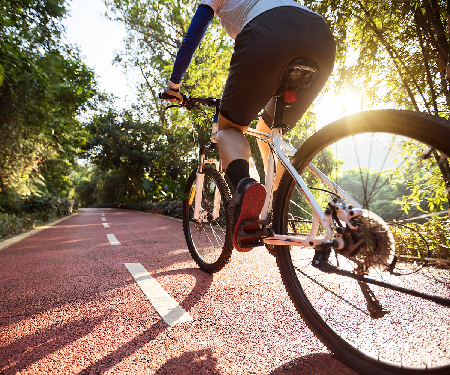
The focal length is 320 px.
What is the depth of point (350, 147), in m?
0.998
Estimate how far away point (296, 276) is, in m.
1.078
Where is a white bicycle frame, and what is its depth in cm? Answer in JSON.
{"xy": [284, 159], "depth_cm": 116.0}
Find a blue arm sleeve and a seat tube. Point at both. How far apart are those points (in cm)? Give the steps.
Blue arm sleeve: at (191, 41), depth: about 130.5 cm
Seat tube: at (270, 174), depth: about 129.2 cm
Offset across the image: about 62.6 cm
Depth offset = 130.5 - 129.2 = 1.3 cm
Straight-line distance = sqrt(offset across the image^2 + depth offset^2) = sqrt(62.6^2 + 1.3^2) = 62.6 cm
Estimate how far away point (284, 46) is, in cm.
106.1
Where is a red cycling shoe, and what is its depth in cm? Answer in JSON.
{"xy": [246, 210], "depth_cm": 115.3}
